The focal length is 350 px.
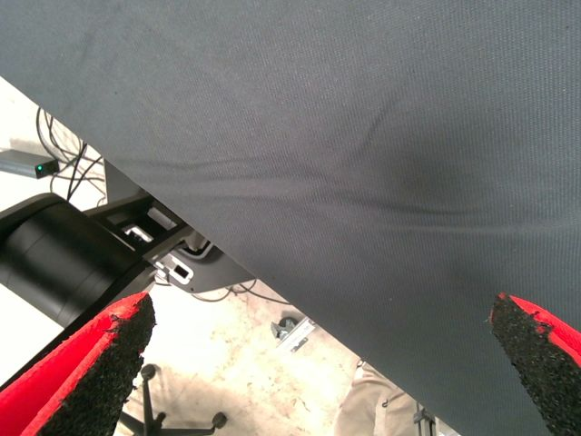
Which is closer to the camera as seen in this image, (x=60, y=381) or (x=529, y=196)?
(x=60, y=381)

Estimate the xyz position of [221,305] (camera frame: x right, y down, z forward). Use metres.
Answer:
(-0.295, 0.331, 1.428)

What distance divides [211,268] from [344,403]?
62.1 cm

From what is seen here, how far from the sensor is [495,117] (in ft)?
0.412

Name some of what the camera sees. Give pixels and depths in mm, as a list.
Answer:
- bare floor (236, 363): 1545 mm

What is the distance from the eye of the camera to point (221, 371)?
159.2cm

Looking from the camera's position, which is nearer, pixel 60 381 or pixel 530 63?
pixel 60 381

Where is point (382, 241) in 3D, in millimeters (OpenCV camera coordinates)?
(39, 7, 155)

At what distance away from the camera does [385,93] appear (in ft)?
0.428

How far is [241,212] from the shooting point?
165mm

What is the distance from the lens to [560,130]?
0.122 meters

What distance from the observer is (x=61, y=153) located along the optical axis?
1275mm

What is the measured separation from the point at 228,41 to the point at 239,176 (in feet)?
0.180

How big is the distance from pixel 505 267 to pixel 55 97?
8.55 inches

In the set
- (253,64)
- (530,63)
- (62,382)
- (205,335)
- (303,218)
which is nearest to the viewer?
(62,382)

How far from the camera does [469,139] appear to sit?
131 millimetres

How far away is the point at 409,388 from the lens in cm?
18.7

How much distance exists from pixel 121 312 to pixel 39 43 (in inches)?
5.63
